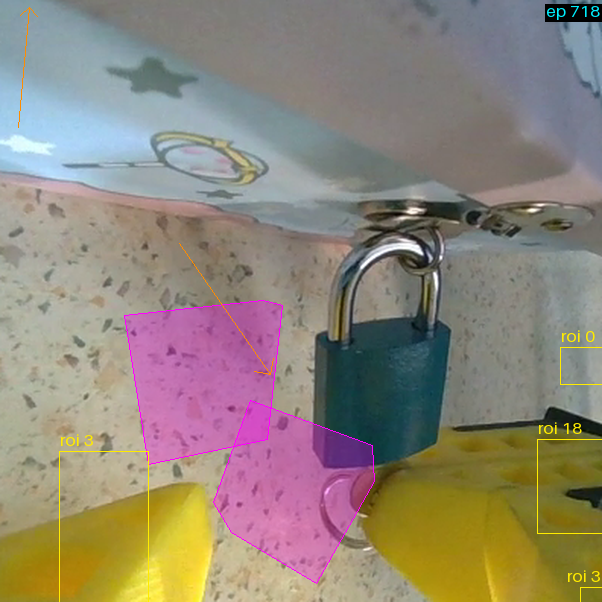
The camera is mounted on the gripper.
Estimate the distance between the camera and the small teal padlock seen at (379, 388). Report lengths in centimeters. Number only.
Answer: 10.2
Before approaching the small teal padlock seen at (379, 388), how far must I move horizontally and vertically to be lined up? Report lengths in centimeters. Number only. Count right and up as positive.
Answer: (0.5, 1.3)
